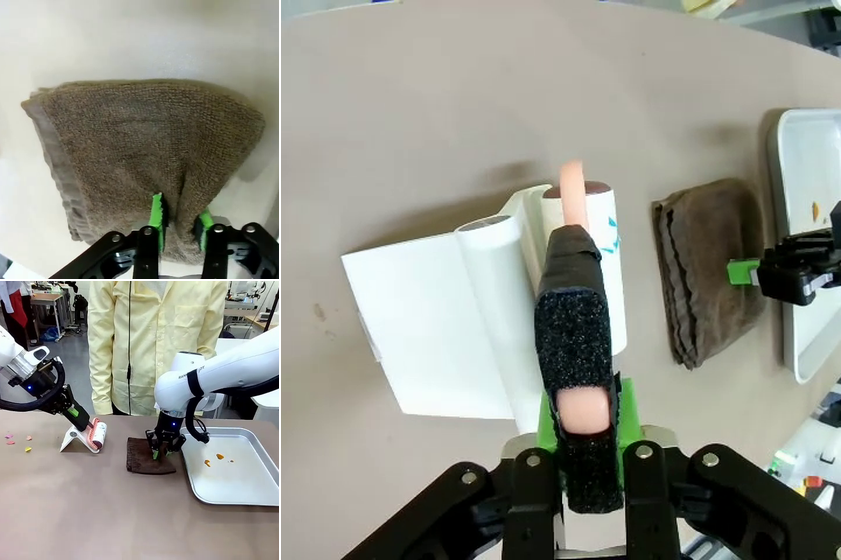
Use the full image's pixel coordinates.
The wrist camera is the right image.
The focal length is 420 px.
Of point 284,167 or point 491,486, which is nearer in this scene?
point 491,486

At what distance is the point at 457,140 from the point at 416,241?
83 mm

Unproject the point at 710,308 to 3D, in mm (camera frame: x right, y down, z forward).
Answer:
(139, 26, 374)

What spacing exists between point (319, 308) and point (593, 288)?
0.585ft

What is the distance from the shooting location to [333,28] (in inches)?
7.30

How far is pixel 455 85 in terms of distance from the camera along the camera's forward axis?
0.765ft

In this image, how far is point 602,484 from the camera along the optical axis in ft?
0.369

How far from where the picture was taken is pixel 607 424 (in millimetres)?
106

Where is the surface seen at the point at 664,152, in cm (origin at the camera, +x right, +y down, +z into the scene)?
(8.5, -10.7, 33.4)

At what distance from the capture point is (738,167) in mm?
397

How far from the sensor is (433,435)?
25.1cm

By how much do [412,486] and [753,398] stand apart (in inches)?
16.14

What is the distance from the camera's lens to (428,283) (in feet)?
0.639

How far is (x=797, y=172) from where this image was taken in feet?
1.552

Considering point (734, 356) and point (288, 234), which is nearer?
point (288, 234)

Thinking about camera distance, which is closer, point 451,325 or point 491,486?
point 491,486

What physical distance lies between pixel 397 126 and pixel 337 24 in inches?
2.99
